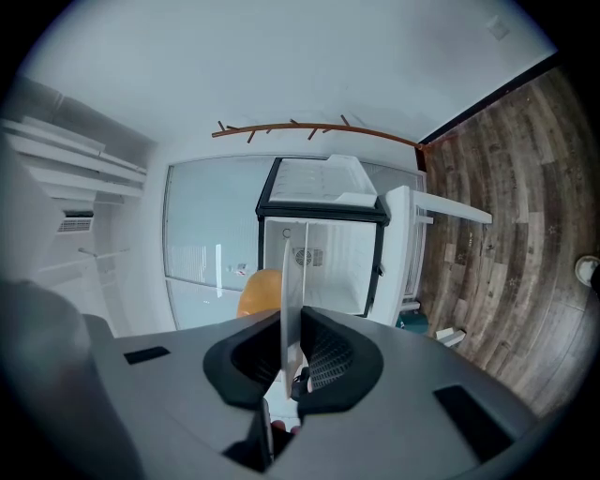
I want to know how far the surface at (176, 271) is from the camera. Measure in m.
1.057 m
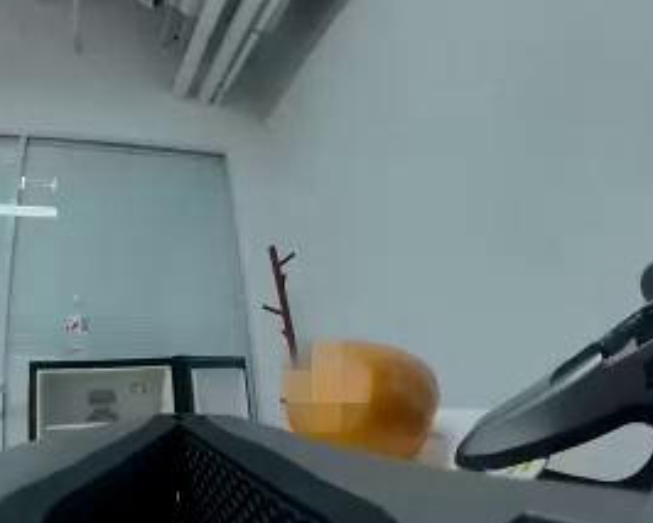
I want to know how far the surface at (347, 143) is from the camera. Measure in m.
1.615 m
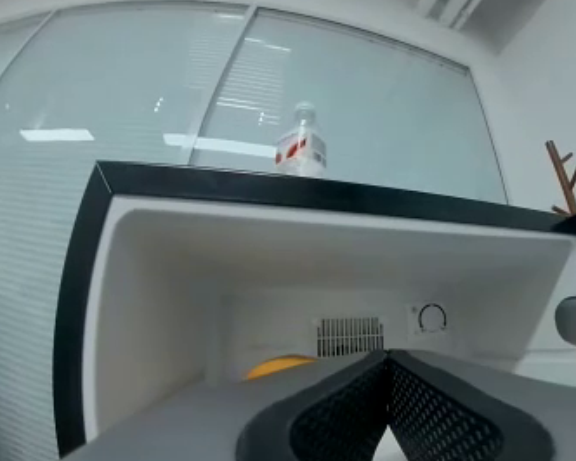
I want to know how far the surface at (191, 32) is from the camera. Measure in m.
0.928 m
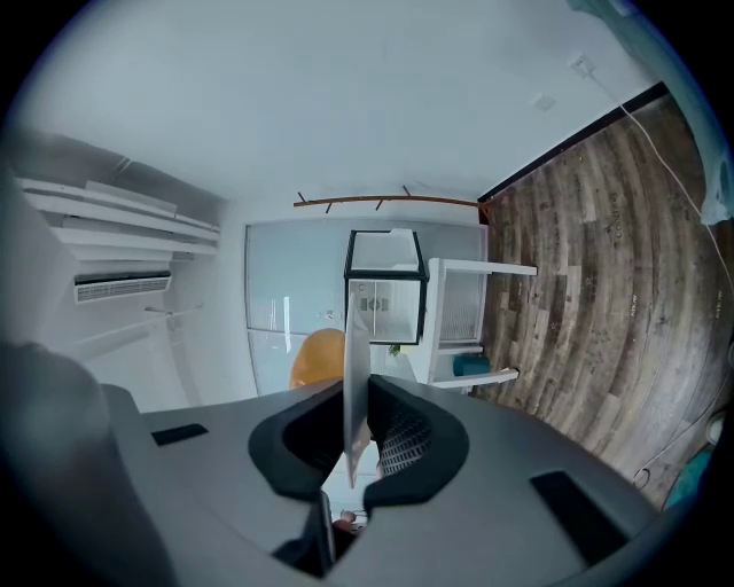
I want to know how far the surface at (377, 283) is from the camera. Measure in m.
1.184 m
